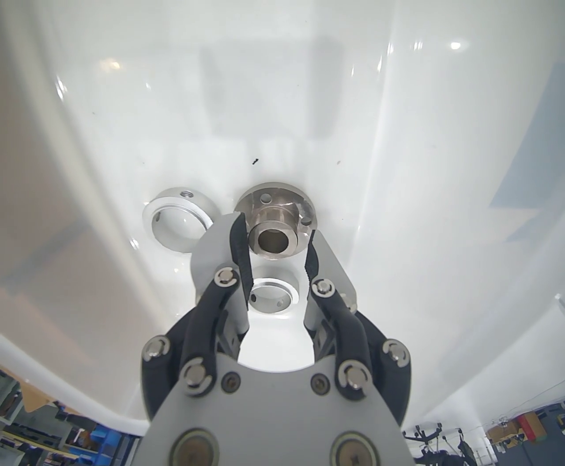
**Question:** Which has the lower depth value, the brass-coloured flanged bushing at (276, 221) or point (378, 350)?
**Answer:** point (378, 350)

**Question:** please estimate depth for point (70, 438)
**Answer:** 259.2 cm

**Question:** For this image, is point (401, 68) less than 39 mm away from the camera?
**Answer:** no

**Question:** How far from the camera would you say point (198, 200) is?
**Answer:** 13.4 cm

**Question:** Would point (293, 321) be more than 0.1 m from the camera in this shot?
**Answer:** yes

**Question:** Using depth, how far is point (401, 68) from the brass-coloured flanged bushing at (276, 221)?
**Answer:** 9.6 cm

